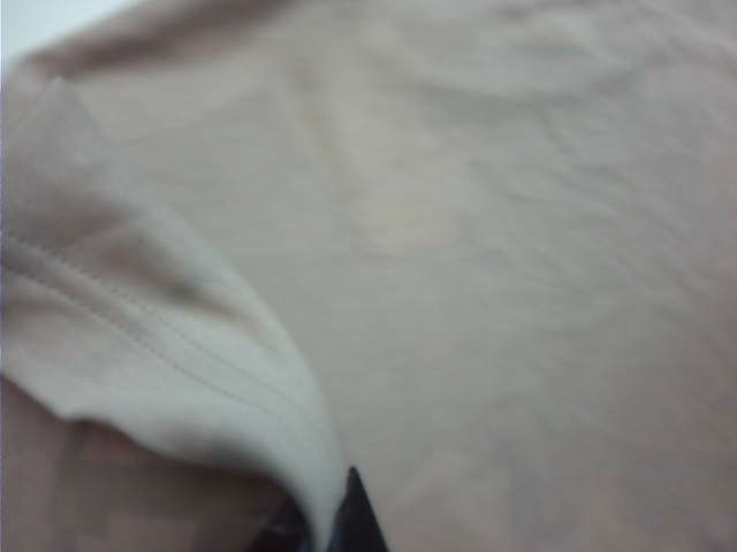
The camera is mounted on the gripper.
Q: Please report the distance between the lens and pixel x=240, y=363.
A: 16.8 cm
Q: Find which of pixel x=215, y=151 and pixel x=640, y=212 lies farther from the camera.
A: Pixel x=640, y=212
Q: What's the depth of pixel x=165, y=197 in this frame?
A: 16.5 cm
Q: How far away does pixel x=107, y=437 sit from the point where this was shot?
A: 15.8 cm
